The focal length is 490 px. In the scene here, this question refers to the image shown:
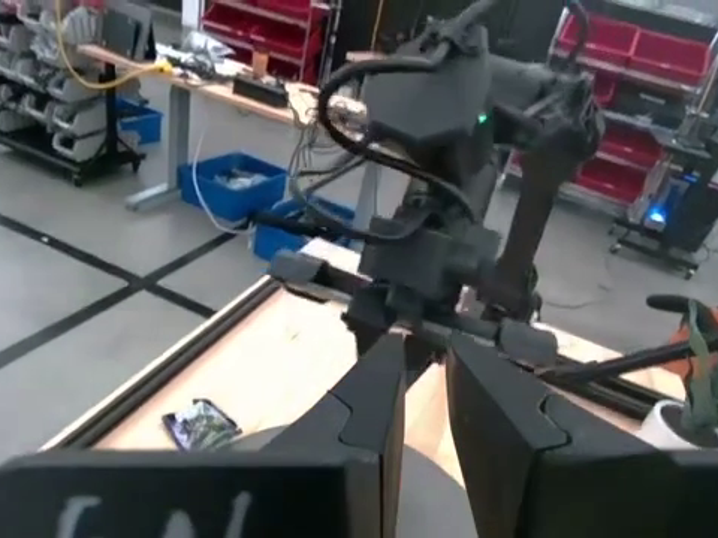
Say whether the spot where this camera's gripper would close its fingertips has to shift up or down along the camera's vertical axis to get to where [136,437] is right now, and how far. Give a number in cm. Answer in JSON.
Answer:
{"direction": "down", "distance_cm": 16.6}

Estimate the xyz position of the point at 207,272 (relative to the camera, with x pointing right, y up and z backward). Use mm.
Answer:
(-727, -19, -2365)

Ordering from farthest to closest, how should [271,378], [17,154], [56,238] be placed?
[17,154] > [56,238] > [271,378]

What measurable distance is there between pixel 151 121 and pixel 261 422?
3375mm

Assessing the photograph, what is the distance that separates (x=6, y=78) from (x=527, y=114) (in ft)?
11.06

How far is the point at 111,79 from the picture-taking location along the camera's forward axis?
2648mm

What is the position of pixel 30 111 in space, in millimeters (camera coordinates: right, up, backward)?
(-1798, 865, -2728)

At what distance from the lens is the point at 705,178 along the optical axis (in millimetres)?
3373

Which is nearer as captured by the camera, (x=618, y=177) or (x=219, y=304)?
(x=219, y=304)

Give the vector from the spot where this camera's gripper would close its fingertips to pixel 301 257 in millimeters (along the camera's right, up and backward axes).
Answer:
(-52, 27, -205)

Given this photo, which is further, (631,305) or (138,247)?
(631,305)

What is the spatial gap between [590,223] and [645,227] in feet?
1.53

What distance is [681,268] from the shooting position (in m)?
3.60

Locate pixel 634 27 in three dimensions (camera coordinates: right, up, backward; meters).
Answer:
(2.206, 1.930, -3.746)

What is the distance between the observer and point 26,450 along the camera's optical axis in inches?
54.92

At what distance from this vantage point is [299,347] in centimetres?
72.7

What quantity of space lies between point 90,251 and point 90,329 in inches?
23.18

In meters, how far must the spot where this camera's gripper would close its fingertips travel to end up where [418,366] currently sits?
0.19

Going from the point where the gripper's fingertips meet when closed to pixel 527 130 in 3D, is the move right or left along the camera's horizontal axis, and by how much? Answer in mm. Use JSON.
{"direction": "right", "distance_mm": 91}

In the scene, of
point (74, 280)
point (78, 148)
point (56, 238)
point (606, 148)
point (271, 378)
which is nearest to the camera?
point (271, 378)

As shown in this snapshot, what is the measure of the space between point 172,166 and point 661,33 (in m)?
3.78

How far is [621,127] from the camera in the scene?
394.4 cm

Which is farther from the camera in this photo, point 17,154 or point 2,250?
point 17,154

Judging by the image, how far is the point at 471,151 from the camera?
0.27 metres

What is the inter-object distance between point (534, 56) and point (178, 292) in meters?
3.59

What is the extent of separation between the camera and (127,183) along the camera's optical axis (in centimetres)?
301.6

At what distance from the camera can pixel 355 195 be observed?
3.59 meters
